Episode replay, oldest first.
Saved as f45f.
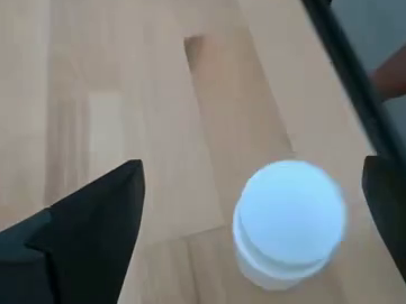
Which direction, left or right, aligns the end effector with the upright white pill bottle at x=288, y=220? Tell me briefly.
Right, no doubt.
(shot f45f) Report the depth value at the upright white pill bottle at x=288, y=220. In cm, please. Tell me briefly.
Maybe 11.9 centimeters.
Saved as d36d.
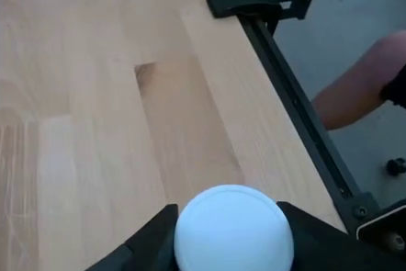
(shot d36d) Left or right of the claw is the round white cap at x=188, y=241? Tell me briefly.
Left for the round white cap at x=188, y=241.
